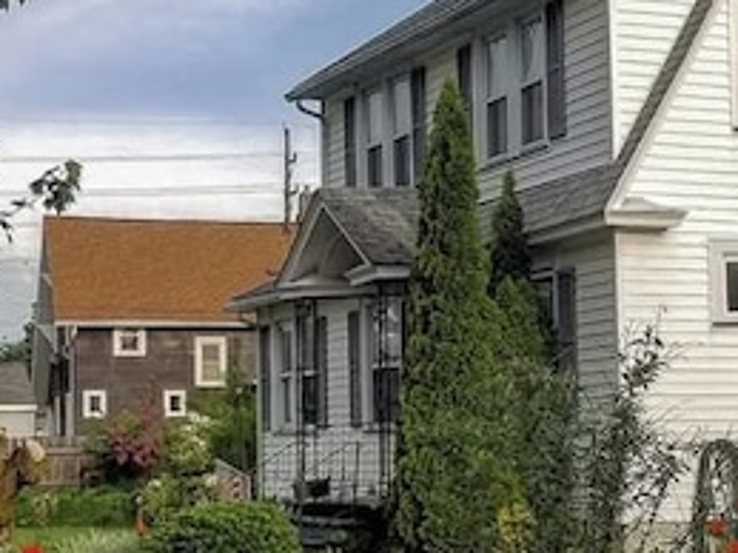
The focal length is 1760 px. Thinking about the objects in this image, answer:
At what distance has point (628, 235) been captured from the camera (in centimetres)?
1758

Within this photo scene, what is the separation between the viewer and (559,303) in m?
18.9

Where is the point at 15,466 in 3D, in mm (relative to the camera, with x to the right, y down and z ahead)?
(-3912, 2117, 19925)

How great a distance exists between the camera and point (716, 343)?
17.9m

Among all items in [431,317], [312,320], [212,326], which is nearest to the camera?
[431,317]

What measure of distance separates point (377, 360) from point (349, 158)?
16.1 feet

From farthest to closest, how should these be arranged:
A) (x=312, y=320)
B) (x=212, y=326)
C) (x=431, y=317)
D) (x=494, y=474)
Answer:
1. (x=212, y=326)
2. (x=312, y=320)
3. (x=431, y=317)
4. (x=494, y=474)

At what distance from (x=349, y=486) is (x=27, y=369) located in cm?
3787

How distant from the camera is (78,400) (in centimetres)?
4871

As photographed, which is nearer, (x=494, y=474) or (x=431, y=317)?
(x=494, y=474)

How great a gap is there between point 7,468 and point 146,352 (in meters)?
29.5

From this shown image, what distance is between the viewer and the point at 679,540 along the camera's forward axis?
8.10 m

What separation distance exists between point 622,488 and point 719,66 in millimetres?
11130

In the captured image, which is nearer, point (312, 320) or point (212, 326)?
point (312, 320)

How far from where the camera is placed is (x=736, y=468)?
1025 centimetres

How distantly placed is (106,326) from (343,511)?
29.2 meters

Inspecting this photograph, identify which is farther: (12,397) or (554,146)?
(12,397)

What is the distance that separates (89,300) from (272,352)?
24.1 m

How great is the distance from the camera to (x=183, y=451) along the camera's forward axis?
102 feet

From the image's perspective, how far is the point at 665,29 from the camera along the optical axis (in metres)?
18.3

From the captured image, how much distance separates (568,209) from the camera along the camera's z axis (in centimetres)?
1825

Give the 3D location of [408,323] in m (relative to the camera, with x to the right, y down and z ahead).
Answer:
(0.42, 0.50, 18.68)

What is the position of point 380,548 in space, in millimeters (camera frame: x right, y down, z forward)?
(125, 3061, 19747)
